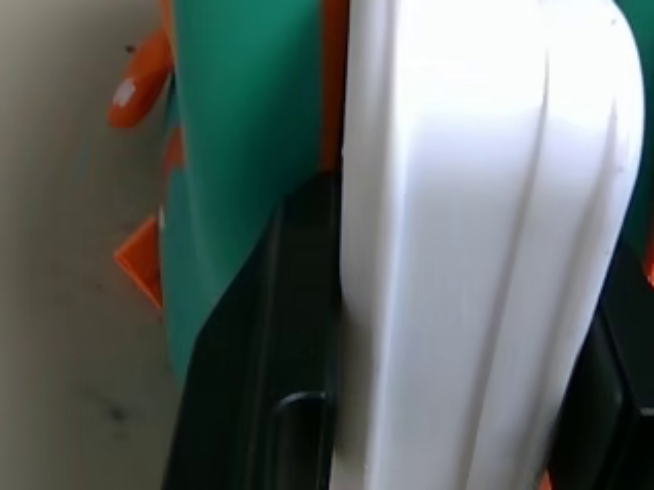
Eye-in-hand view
farther item, the surface at [381, 110] vs the surface at [214, 176]: surface at [214, 176]
camera depth of the white pencil case seen at [484, 225] (millimetres): 82
range to the surface at [367, 211] (millimetres): 87
